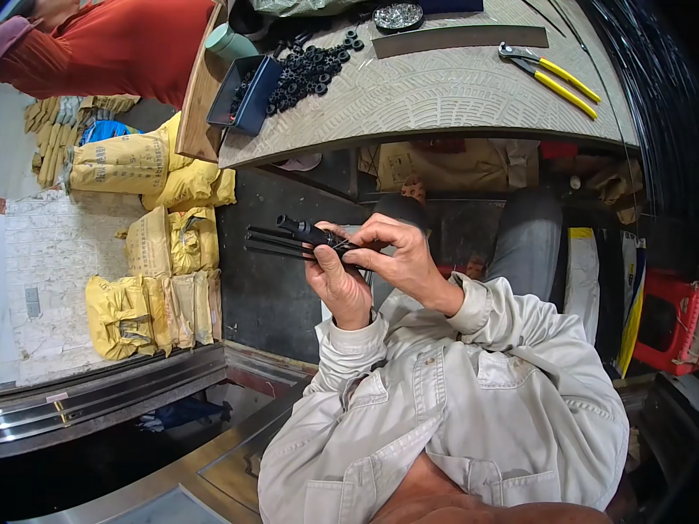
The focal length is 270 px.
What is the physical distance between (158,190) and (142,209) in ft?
0.814

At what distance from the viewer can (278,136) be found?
398mm

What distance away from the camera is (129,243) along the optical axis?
3.895 ft

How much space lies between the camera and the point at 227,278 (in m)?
1.451

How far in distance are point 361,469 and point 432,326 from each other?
30.8 centimetres

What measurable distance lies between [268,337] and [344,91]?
50.17 inches

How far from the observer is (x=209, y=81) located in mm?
392

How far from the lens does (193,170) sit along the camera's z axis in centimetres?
119.7

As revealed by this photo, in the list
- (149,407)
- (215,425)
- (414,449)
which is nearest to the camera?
(414,449)

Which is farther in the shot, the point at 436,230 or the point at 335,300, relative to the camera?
the point at 436,230

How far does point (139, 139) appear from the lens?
1.044 meters

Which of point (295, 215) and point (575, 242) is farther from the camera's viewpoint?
point (295, 215)

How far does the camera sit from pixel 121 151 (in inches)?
37.38

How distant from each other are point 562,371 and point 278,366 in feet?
4.561

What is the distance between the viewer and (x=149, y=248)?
3.679 feet

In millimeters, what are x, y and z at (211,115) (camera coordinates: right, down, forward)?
(-250, -276, 396)

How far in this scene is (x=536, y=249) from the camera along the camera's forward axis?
41.2 centimetres

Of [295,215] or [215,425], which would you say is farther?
[215,425]

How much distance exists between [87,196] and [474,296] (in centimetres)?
179.3

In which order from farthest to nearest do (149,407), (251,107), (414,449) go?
(149,407) → (251,107) → (414,449)

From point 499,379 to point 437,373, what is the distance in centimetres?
7.3

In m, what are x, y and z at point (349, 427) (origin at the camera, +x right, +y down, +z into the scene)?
(0.003, 0.179, 0.251)

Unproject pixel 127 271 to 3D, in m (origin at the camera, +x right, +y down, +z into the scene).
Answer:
(-1.374, 0.056, 1.248)
